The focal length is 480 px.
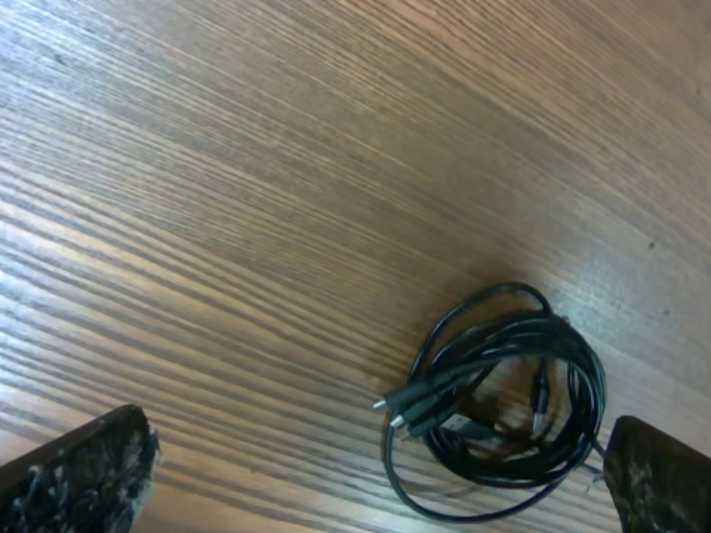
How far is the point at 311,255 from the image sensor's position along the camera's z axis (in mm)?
225

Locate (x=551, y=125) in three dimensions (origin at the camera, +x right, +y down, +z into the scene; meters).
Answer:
(0.097, -0.070, 0.231)

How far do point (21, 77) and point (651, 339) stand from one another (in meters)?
0.336

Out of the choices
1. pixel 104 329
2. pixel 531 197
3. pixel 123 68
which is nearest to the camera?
pixel 123 68

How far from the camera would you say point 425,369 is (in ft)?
0.811

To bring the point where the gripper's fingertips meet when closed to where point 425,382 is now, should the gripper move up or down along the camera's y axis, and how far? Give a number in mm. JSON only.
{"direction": "down", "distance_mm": 24}

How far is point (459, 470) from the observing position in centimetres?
25.7

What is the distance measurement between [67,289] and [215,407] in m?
0.084

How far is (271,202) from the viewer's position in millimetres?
216

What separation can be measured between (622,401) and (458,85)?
8.40 inches

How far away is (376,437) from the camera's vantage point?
0.256m

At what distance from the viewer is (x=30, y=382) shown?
0.216m

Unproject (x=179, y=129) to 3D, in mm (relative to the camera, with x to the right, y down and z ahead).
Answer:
(-72, -56, 202)

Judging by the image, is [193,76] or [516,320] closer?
[193,76]

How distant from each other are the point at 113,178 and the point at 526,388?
9.13 inches

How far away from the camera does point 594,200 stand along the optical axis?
246 millimetres

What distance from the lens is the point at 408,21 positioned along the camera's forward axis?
0.208 metres

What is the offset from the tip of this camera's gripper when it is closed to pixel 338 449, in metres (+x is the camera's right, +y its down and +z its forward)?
(-0.013, 0.062, 0.158)

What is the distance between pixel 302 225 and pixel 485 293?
0.329 feet

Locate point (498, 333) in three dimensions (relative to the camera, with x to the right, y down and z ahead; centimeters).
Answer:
(7.3, 3.4, 23.9)

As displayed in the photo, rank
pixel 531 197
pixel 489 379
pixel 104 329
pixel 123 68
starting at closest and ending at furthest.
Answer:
pixel 123 68, pixel 104 329, pixel 531 197, pixel 489 379

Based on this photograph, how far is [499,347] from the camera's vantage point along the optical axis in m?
0.238

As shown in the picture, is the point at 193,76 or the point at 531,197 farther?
the point at 531,197

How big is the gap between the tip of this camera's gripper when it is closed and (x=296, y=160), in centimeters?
14.7

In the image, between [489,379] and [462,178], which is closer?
[462,178]

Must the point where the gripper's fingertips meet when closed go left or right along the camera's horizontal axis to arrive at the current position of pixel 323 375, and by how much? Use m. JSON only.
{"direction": "left", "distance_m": 0.020}

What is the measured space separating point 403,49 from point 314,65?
40mm
